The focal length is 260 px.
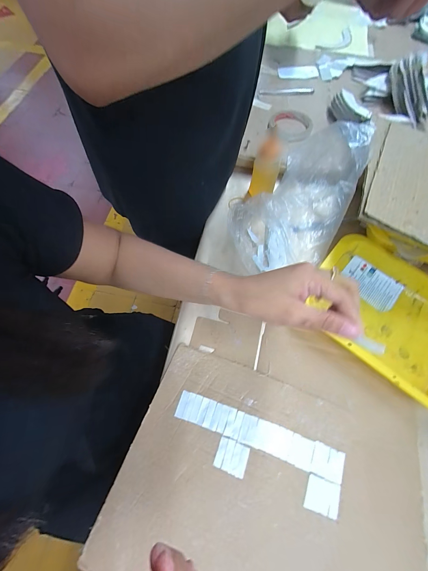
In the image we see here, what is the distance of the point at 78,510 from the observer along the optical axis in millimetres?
427

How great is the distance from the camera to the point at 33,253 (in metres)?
0.207

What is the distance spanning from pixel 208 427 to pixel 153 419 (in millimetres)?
79

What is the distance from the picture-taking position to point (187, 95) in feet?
0.928

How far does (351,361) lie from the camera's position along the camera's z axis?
0.399m

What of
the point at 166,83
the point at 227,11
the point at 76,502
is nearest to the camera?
the point at 227,11

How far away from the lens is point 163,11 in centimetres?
18.0

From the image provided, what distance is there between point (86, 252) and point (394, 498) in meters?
0.496

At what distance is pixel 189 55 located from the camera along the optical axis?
22.2cm

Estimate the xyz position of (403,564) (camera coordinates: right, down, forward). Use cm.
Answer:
(22.5, 33.2, 30.5)

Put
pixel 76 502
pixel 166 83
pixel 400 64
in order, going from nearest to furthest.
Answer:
pixel 166 83
pixel 76 502
pixel 400 64

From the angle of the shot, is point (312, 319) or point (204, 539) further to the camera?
point (204, 539)

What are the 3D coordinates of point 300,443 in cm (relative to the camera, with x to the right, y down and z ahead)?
(12.0, 21.8, 35.4)

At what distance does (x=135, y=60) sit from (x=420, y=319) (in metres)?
0.535

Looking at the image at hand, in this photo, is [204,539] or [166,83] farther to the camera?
[204,539]

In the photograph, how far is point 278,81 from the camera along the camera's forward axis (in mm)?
668

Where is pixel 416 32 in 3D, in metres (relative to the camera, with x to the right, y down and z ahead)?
(0.600, -0.748, 0.758)

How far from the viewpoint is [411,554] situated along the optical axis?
0.310 metres

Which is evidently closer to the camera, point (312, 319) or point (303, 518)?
point (312, 319)

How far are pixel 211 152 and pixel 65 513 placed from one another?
0.628 meters

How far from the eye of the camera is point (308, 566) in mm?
302

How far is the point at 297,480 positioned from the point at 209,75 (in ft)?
1.647

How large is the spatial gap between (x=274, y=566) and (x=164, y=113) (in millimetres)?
543
